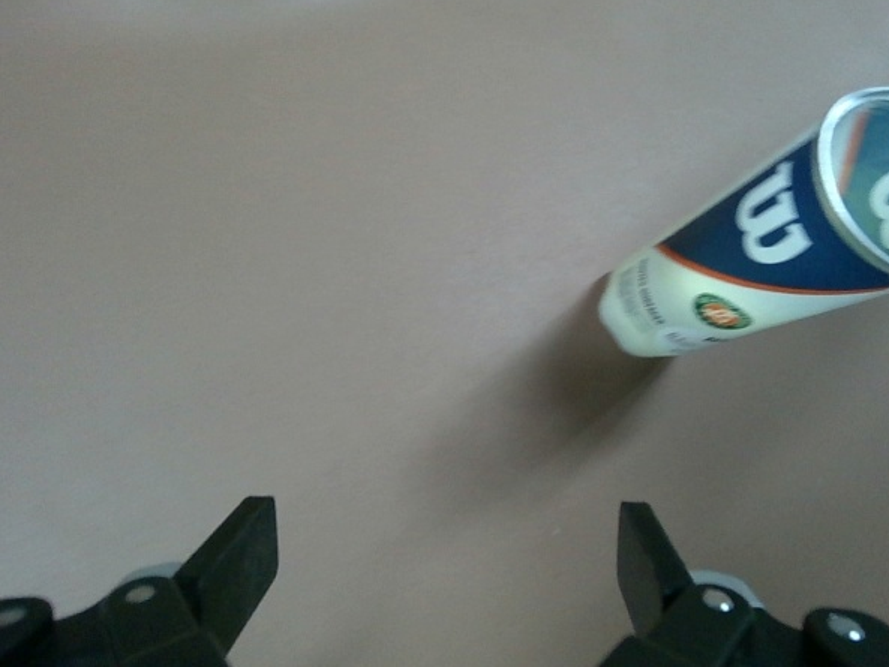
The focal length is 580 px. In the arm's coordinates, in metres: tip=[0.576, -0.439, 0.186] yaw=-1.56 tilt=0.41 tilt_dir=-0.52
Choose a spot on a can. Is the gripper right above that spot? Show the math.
Can: at (774, 248)
Spot straight below the gripper: (400, 501)
Gap right in the picture ≈ 0.134 m
Gap up in the picture ≈ 0.101 m
Picture right, in the arm's axes = (cos(yaw), sin(yaw)) = (cos(-1.56), sin(-1.56)) = (0.011, -1.000)
Picture up, in the arm's axes = (-sin(yaw), cos(yaw)) = (1.000, 0.011)
Move = gap right × picture right + gap up × picture up = 0.134 × (0.011, -1.000) + 0.101 × (1.000, 0.011) = (0.102, -0.133) m
Goal = tip + move = (0.576, -0.439) + (0.102, -0.133) = (0.678, -0.572) m
Length of the move = √(0.102² + (-0.133)²) = 0.168 m
Lined up (within 0.02 m)? 0.168 ≥ 0.02, so no
